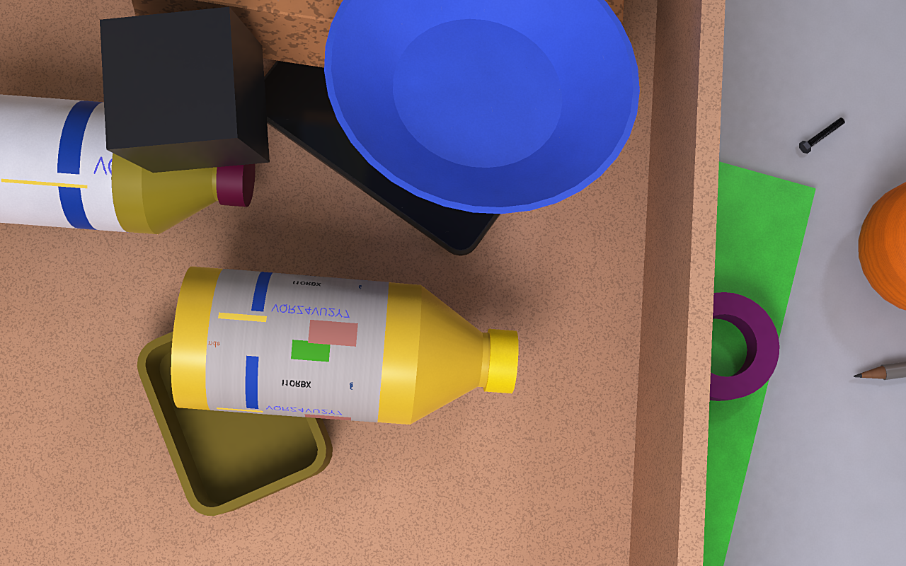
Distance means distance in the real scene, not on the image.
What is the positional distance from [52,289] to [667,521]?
13.27 inches

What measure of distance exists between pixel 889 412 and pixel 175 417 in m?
0.372

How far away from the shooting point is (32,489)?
0.549 meters

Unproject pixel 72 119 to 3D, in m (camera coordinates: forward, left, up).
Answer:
(0.516, 0.184, 0.079)

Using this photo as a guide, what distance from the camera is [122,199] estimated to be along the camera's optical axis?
515mm

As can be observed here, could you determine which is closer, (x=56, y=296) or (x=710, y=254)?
(x=710, y=254)

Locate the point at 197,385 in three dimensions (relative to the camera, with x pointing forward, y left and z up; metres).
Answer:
(0.474, 0.113, -0.046)

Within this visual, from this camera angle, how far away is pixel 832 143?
0.583 meters

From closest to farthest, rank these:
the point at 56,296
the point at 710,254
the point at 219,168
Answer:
the point at 710,254 → the point at 219,168 → the point at 56,296

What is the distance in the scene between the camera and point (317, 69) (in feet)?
1.888

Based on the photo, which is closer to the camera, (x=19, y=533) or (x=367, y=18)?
(x=367, y=18)

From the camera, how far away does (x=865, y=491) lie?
554 mm

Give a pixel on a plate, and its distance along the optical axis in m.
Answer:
(483,96), 0.486 m

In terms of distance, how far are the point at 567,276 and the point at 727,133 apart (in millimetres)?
120

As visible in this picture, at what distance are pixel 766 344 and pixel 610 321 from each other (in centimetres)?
8.0

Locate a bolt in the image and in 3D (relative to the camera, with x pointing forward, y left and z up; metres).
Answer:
[820,136], at (0.579, -0.199, 0.080)

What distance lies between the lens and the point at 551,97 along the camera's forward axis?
0.490 m

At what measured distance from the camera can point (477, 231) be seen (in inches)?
22.10

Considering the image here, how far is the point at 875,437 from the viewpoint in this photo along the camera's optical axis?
0.558 meters
